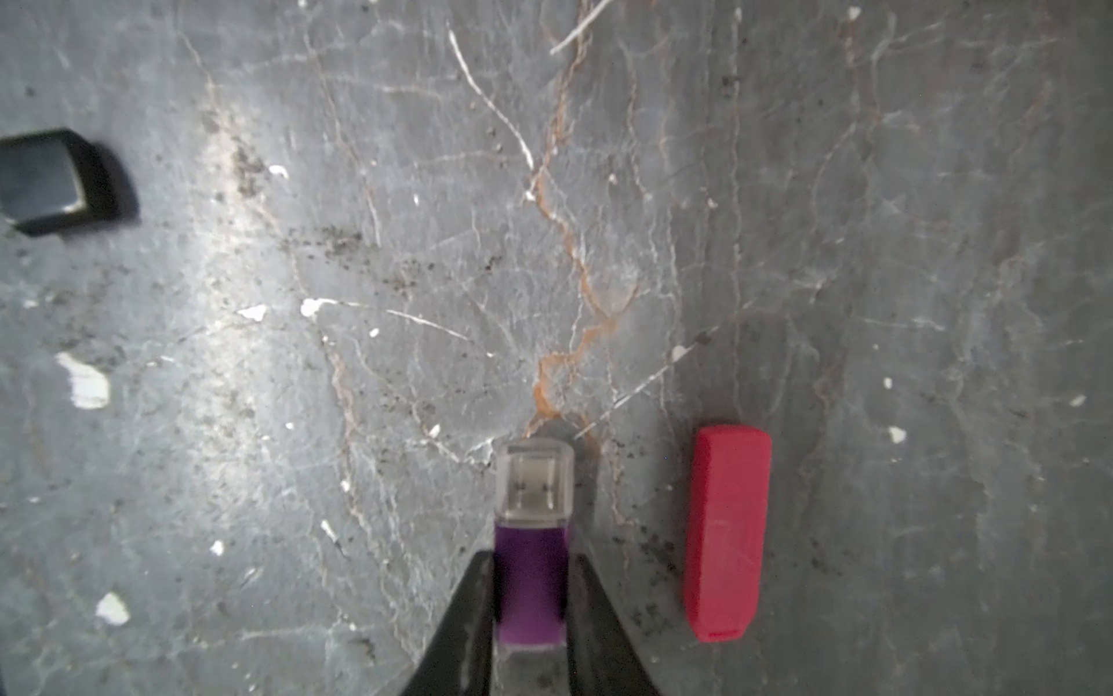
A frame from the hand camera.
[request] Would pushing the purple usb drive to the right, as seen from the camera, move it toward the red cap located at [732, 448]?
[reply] Yes.
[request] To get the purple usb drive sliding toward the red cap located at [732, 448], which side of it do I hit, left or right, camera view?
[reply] Left.
